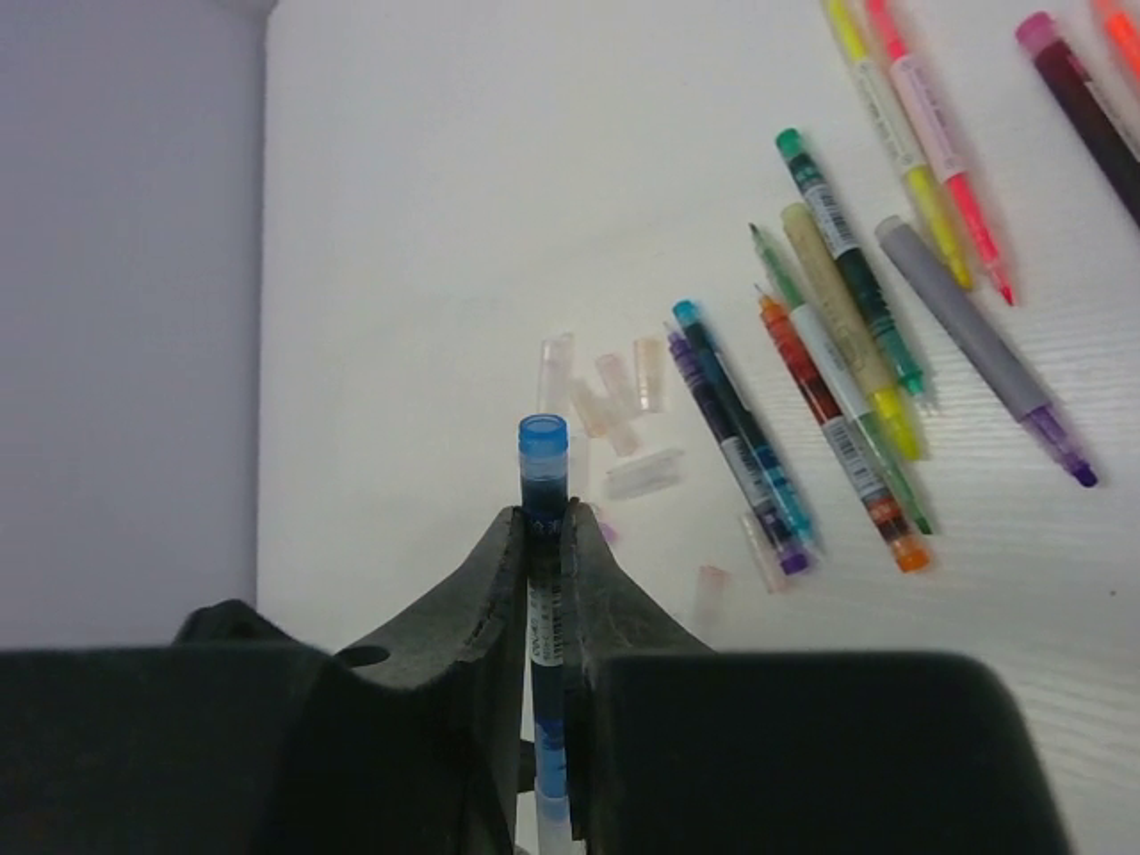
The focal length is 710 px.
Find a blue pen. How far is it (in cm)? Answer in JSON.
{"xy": [686, 312], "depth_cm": 30.4}
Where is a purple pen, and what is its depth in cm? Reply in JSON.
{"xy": [745, 471], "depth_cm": 27.7}
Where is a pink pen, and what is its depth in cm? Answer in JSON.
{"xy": [916, 93], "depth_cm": 23.3}
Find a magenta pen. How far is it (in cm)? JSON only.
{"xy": [1062, 72], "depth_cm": 20.2}
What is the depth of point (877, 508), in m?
0.237
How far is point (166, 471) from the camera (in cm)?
69.7
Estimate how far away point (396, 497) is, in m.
0.505
